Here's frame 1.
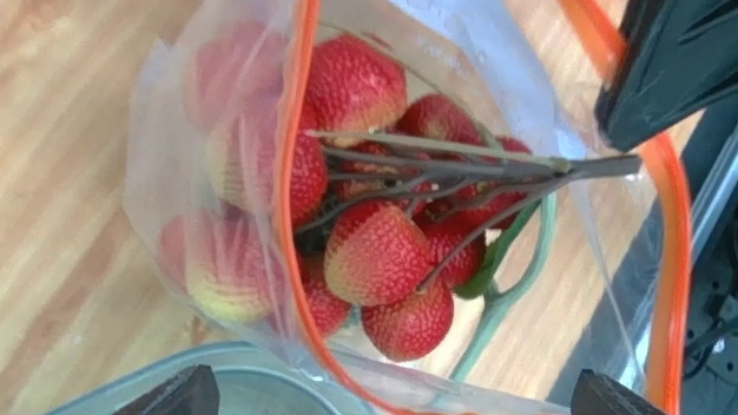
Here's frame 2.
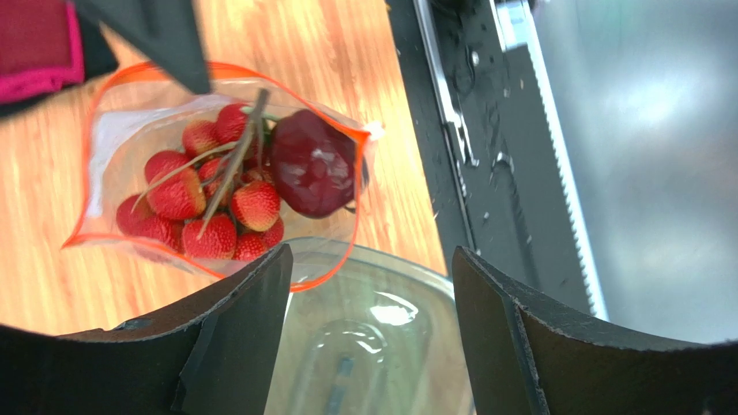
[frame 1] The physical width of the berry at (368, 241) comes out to 3.5 cm.
